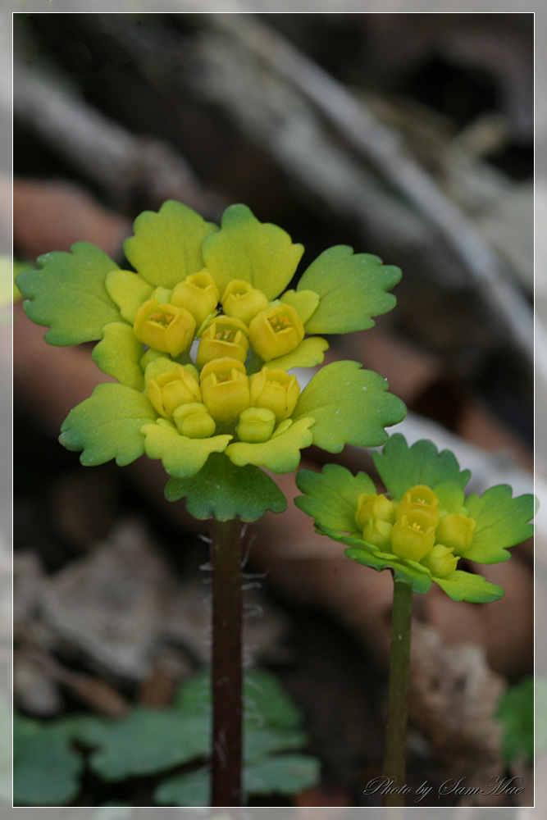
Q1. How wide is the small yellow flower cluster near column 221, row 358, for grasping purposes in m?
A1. 0.014

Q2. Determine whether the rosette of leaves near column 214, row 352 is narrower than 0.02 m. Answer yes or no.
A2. no

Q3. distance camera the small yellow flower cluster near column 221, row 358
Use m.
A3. 0.094

